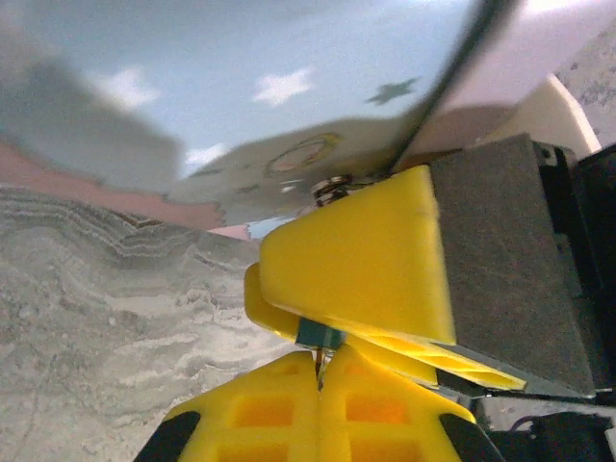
Compare the thin dark key blade at [318, 364] with the spot at [72, 399]: which one is closer to the camera? thin dark key blade at [318, 364]
Compare the spot at [211, 312] with the tiny dark teal squarish padlock at [320, 335]: which one is closer to the camera? tiny dark teal squarish padlock at [320, 335]
Compare the spot at [129, 286] with the spot at [279, 305]: which one is closer to the camera? spot at [279, 305]
Compare the spot at [74, 314] with the spot at [531, 242]: which one is closer to the camera? spot at [531, 242]
Work out how far the spot at [455, 301] is from the camera's viewpoint. Measure in centimetres. A rough figure will do. Just the number. 7
